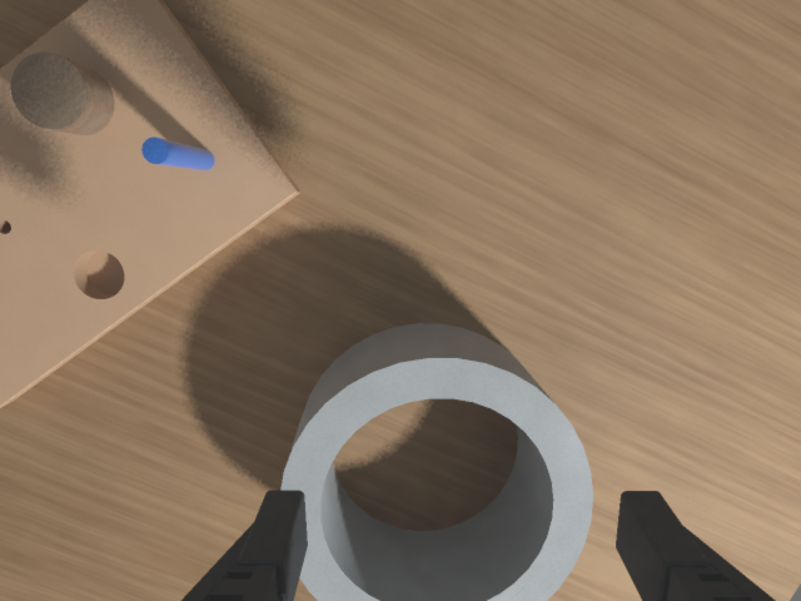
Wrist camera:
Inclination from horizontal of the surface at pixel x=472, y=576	90 deg
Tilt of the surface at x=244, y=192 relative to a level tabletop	0 deg
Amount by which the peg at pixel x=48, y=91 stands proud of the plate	1.9 cm
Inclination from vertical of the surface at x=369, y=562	0 deg
